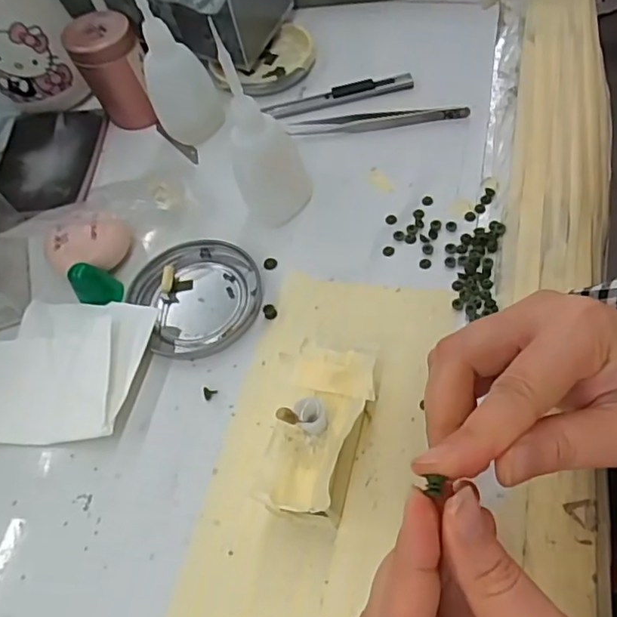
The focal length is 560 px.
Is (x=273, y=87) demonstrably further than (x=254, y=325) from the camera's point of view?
Yes

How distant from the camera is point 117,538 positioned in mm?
298

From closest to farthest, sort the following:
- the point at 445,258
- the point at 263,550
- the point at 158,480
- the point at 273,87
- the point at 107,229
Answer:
the point at 263,550
the point at 158,480
the point at 445,258
the point at 107,229
the point at 273,87

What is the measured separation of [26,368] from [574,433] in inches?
11.86

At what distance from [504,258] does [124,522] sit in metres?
0.253

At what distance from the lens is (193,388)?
0.330 metres

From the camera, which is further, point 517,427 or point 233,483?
point 233,483

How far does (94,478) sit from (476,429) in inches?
8.82

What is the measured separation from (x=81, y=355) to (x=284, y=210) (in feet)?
0.481

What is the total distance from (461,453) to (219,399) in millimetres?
185

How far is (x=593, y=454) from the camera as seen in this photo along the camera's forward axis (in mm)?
176

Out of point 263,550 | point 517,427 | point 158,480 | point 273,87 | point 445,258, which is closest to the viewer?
point 517,427

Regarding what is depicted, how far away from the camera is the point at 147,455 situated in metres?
0.316

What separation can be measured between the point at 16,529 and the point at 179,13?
357 millimetres

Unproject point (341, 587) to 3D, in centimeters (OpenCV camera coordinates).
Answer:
(1.7, 13.1, 25.8)

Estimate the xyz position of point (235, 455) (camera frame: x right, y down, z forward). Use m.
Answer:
(-0.035, 0.079, 0.306)

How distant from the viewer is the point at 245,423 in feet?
1.033

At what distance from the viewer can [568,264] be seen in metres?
0.316

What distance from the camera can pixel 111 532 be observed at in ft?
0.984

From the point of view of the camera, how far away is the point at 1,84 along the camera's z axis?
1.503ft

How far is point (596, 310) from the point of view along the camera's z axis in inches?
7.21

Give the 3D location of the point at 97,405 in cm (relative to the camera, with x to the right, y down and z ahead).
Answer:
(-10.5, 5.2, 31.8)

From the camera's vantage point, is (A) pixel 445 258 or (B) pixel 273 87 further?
(B) pixel 273 87
